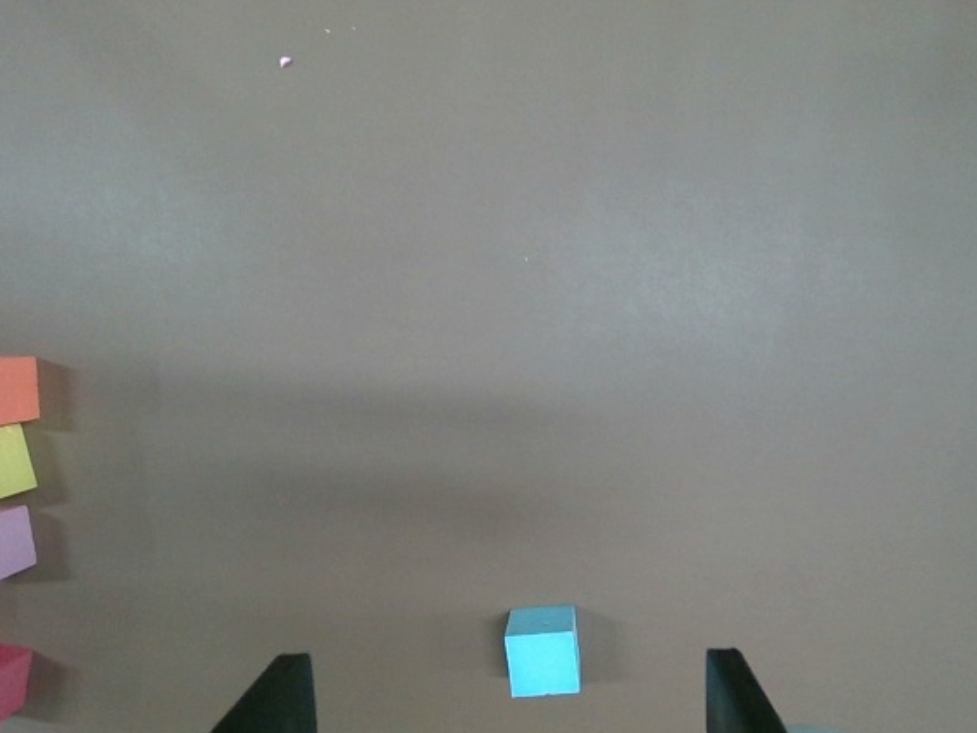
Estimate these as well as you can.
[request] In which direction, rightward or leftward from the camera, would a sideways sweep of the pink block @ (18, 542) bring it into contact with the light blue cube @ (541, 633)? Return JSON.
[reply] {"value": "rightward"}
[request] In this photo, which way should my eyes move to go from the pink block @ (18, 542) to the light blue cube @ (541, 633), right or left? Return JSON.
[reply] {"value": "right"}
